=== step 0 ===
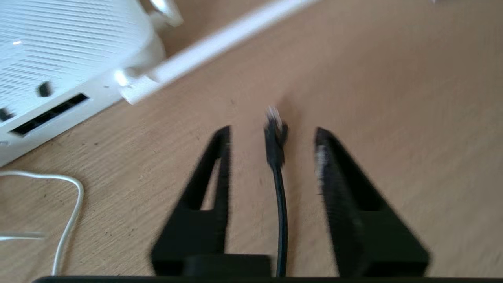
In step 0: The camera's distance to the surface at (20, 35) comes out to 7.3 inches.
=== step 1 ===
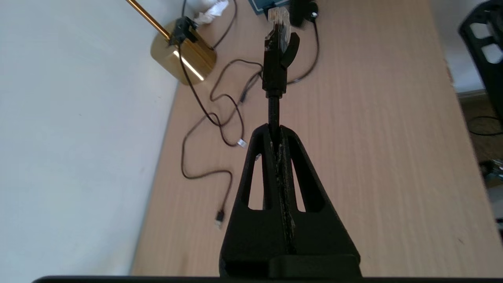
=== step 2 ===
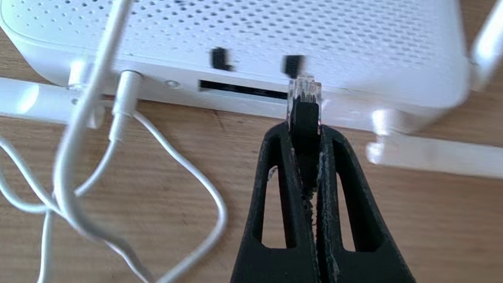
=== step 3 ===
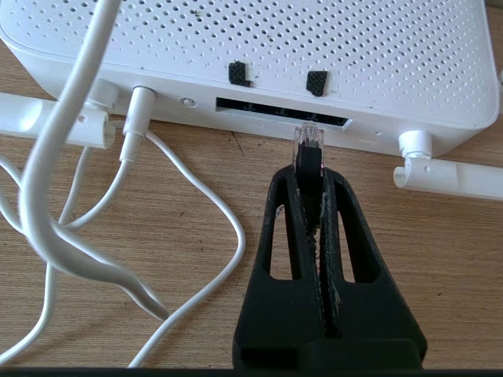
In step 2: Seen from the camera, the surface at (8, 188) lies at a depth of 6.0 inches.
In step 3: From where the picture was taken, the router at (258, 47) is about 5.1 inches away.
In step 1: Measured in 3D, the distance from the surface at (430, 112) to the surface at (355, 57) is 6.2 inches.
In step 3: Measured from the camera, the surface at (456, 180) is 5.2 inches away.
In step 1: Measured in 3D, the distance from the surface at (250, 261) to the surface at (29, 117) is 18.1 inches.
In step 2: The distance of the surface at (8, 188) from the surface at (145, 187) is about 2.0 inches.
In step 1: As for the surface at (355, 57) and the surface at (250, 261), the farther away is the surface at (355, 57).
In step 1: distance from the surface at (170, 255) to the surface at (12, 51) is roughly 15.8 inches
